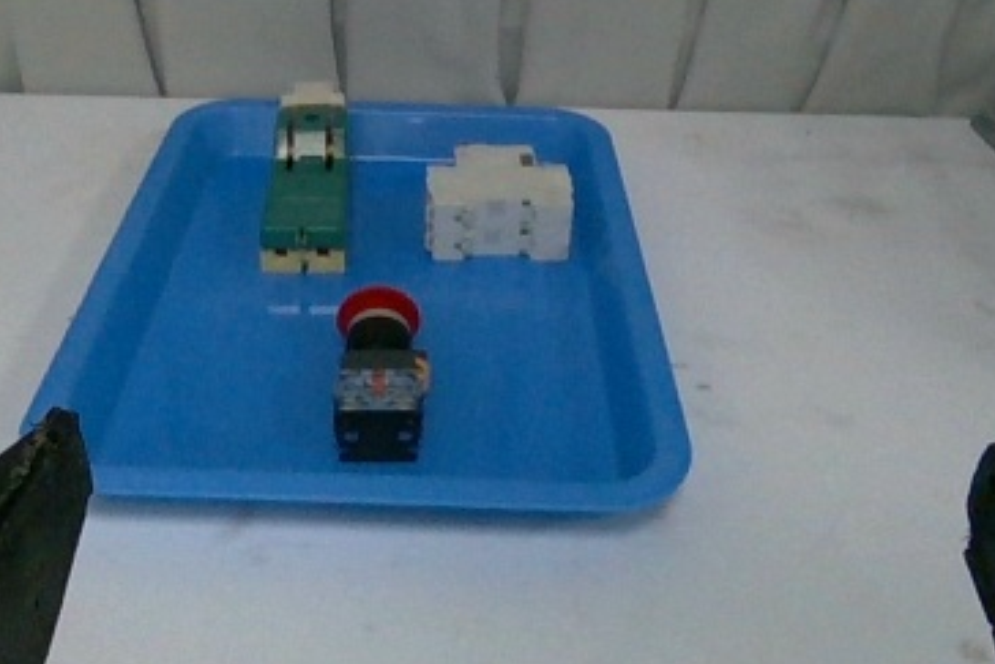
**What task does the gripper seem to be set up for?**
Picking up or sorting electrical parts

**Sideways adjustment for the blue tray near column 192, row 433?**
Measured sideways from the fingers, the position of the blue tray near column 192, row 433 is 10.4 cm to the left.

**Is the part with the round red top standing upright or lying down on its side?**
It is lying down on its side.

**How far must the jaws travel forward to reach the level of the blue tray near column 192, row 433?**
Projected onto the approach axis, the distance from the fingertips to the blue tray near column 192, row 433 comes to 28.4 cm.

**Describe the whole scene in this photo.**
A blue tray sits on a white surface in front of a pale, pleated backdrop. It holds a green and cream device, a white block-shaped component and a black part with a round red top. Dark gripper fingers show at the left and right edges.

